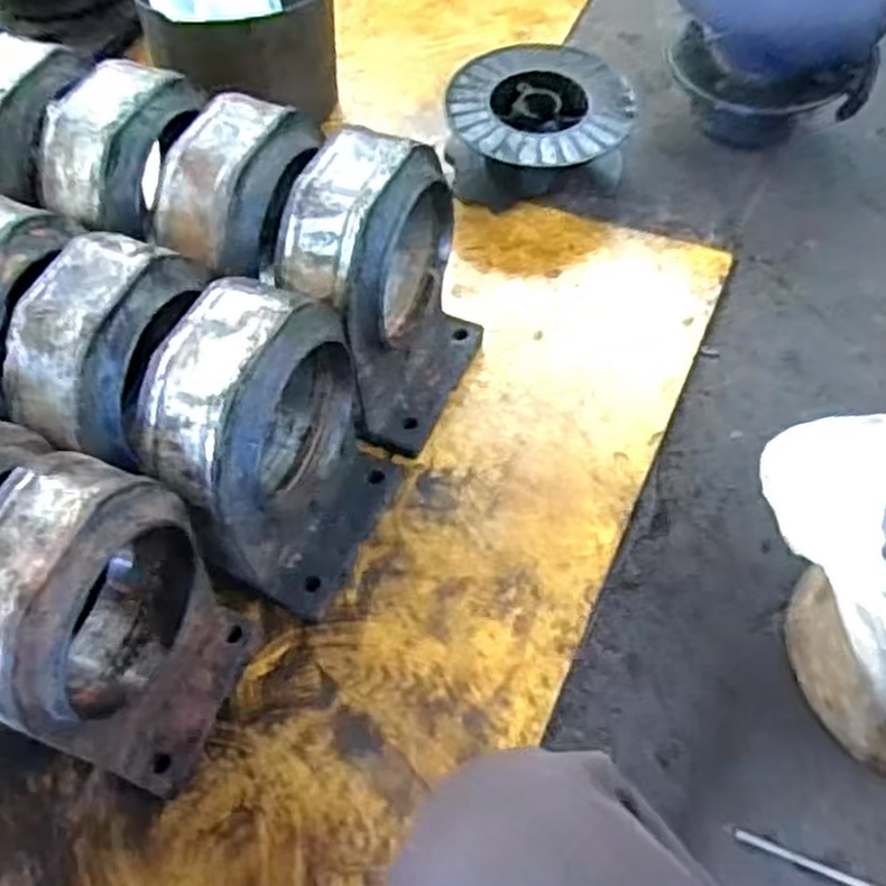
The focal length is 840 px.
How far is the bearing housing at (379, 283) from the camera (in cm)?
93.5
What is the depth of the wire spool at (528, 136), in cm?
122.5
